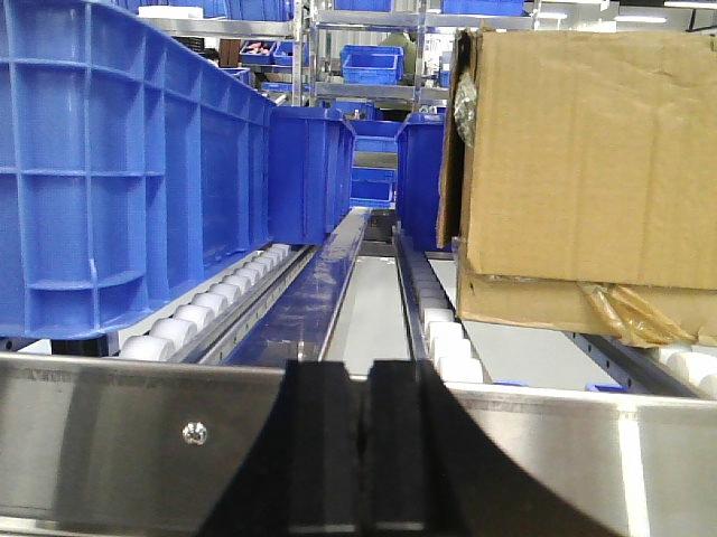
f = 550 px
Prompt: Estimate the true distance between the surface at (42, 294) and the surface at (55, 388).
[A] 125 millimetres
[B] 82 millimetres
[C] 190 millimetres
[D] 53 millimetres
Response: [B] 82 millimetres

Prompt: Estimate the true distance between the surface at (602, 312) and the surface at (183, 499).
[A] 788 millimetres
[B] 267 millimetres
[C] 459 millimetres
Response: [B] 267 millimetres

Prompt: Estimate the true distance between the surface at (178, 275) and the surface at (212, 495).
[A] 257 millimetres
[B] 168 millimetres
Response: [B] 168 millimetres

